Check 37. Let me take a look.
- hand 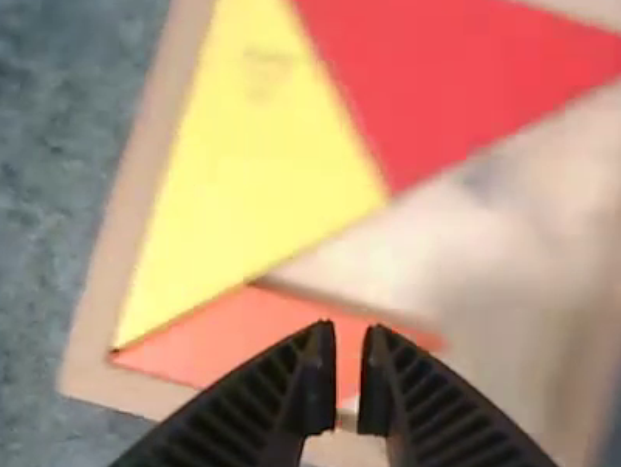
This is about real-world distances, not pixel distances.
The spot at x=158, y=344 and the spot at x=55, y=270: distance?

approx. 3.2 centimeters

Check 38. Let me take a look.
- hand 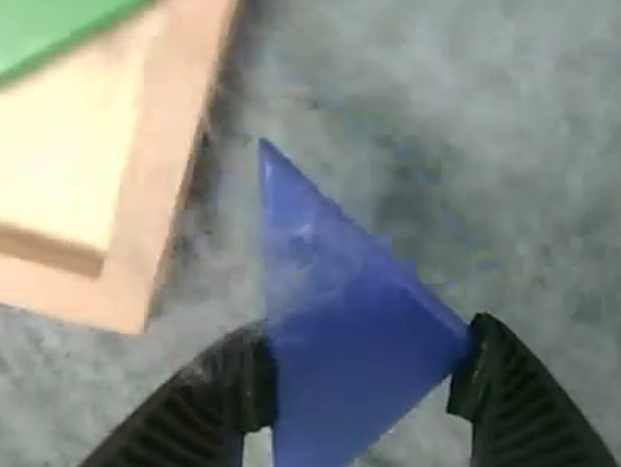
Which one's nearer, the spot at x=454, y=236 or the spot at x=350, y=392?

the spot at x=350, y=392

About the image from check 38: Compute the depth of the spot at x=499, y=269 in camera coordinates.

approx. 14.0 centimeters

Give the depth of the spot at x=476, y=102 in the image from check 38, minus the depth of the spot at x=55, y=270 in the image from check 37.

-4.1 centimeters

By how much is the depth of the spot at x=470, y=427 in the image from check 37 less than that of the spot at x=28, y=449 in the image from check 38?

5.3 centimeters

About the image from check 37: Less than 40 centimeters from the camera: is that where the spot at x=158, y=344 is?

yes

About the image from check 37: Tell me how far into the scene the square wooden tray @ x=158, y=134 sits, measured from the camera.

approx. 15.9 centimeters

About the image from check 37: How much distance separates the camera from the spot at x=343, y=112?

approx. 15.5 centimeters

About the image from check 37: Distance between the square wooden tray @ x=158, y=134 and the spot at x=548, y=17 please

approx. 9.0 centimeters

